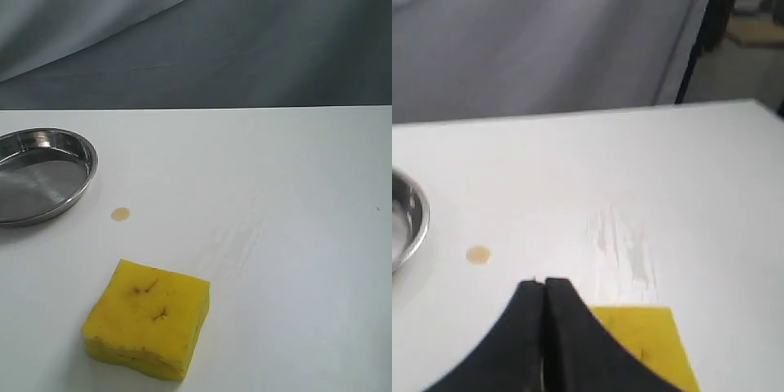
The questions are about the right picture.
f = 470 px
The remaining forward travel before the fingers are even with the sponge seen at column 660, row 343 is 24.0cm.
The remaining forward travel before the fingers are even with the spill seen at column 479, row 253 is 39.1cm.
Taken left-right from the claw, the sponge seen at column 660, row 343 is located 10.3cm right.
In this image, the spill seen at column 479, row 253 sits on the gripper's left.
